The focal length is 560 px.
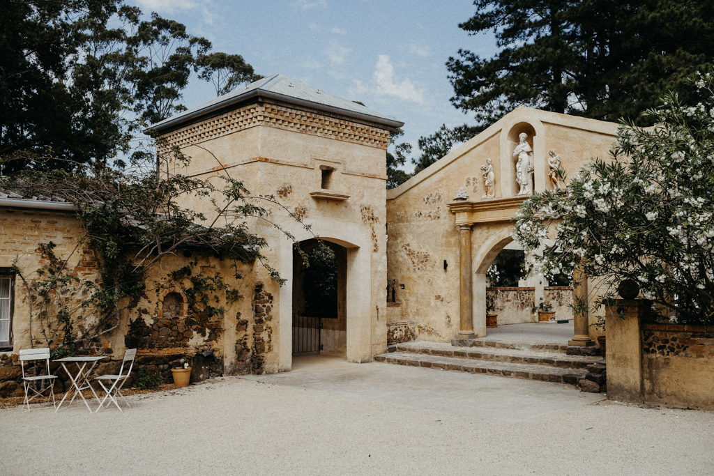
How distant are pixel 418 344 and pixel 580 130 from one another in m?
6.10

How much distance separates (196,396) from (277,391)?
1.28 m

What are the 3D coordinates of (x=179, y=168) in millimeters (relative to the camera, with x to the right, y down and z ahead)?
(-4064, -1597, 12797)

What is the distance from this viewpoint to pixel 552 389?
29.9ft

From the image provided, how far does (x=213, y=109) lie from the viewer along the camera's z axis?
11.5 meters

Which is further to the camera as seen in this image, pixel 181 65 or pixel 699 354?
pixel 181 65

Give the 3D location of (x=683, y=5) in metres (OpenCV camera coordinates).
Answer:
(9.67, -6.88, 16.55)

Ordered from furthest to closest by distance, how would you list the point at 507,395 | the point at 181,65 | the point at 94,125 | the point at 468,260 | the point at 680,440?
the point at 181,65, the point at 94,125, the point at 468,260, the point at 507,395, the point at 680,440

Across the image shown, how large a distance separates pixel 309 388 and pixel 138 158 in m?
4.95

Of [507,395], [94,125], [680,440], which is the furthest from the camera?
[94,125]

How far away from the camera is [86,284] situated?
8766 millimetres

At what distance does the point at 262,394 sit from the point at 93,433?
9.44 ft

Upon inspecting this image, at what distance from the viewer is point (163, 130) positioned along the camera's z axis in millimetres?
13125

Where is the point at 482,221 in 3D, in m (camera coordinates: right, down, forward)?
(2.95, -0.38, 13.18)

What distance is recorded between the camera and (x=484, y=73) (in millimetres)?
21406

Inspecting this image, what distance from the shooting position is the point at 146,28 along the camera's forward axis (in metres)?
28.5

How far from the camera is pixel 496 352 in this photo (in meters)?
12.1

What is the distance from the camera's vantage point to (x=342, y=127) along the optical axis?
480 inches

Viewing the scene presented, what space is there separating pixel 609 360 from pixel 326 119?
23.4 feet

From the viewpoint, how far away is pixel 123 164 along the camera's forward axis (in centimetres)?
2156

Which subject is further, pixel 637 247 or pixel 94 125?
pixel 94 125

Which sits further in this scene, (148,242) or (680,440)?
(148,242)

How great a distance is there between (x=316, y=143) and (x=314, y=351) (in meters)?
5.71
